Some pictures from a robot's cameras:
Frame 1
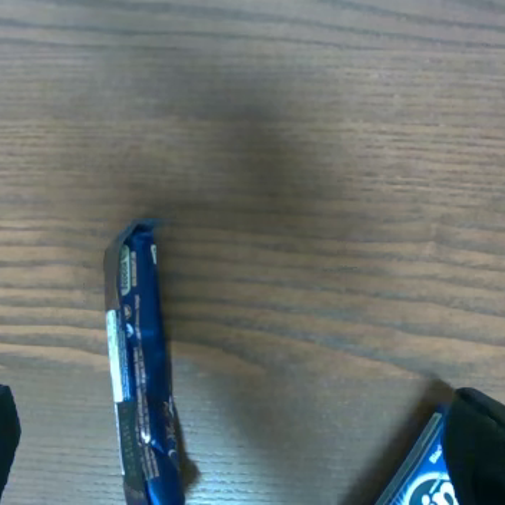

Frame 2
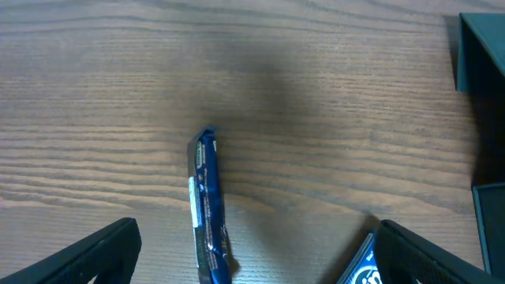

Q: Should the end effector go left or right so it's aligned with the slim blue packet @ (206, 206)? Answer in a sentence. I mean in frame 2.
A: Relative to my fingers, the slim blue packet @ (206, 206) is on my left.
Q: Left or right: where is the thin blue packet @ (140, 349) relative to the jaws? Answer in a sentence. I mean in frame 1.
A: For alignment with the thin blue packet @ (140, 349), the direction of travel is left.
